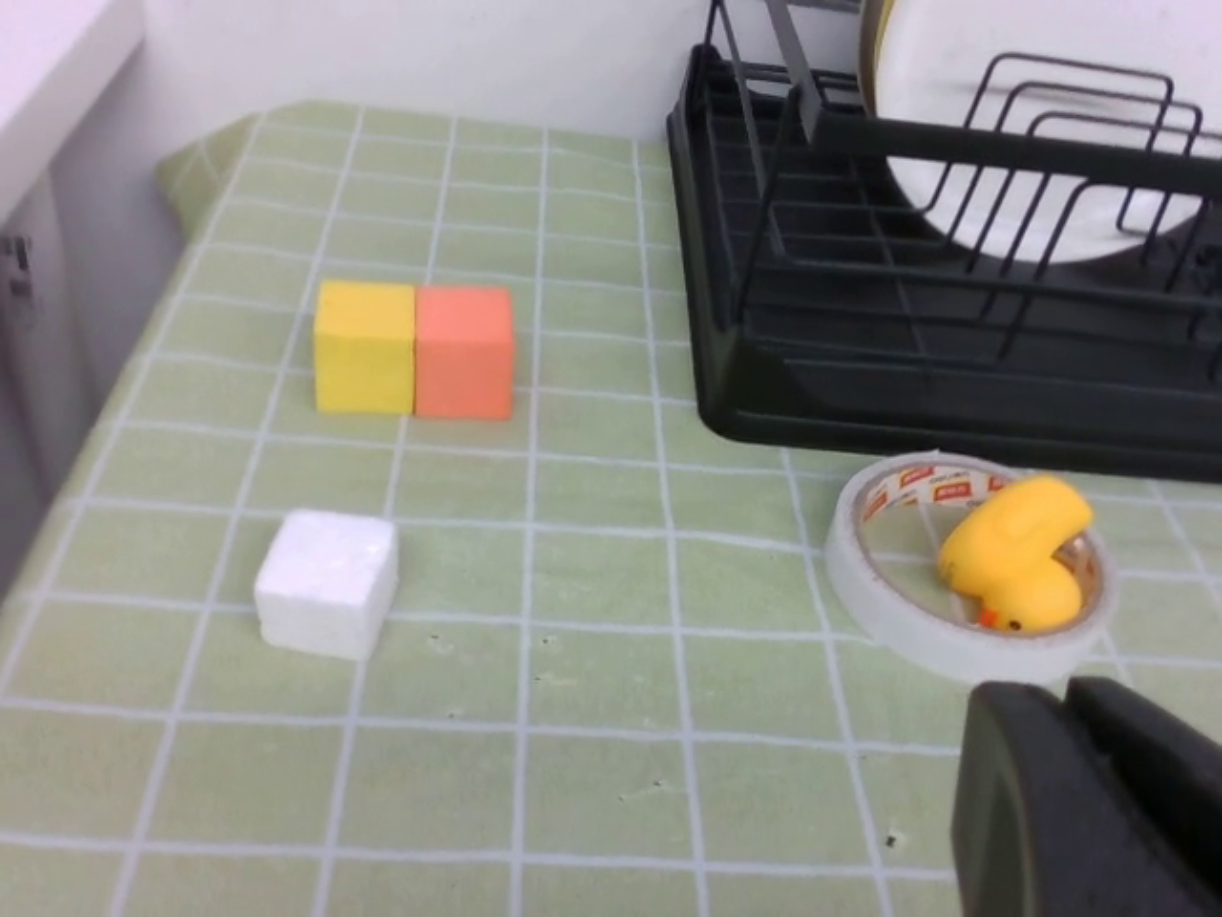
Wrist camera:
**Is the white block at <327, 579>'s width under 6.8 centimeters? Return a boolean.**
True

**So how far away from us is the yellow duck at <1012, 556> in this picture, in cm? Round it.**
The camera is 38 centimeters from the yellow duck at <1012, 556>.

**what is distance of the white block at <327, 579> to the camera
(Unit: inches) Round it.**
14 inches, roughly.

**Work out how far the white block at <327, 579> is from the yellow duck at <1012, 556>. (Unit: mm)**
I'd say 221 millimeters.

